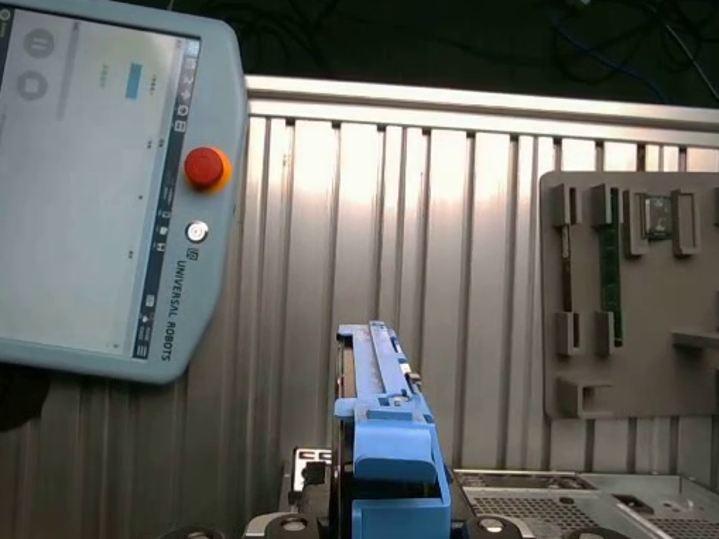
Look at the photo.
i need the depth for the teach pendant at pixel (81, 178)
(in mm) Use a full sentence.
The distance between the lens and the teach pendant at pixel (81, 178) is 436 millimeters.
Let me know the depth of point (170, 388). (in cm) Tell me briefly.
Point (170, 388) lies at roughly 46.5 centimeters from the camera.
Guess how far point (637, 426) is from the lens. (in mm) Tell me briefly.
The camera sees point (637, 426) at a depth of 501 millimeters.
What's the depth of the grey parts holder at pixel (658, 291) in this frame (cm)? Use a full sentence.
The camera is separated from the grey parts holder at pixel (658, 291) by 49.7 centimeters.
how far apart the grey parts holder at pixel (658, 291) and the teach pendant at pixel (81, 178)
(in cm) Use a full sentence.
From the grey parts holder at pixel (658, 291) to the teach pendant at pixel (81, 178) it is 49.8 centimeters.
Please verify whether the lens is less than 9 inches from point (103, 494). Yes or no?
no
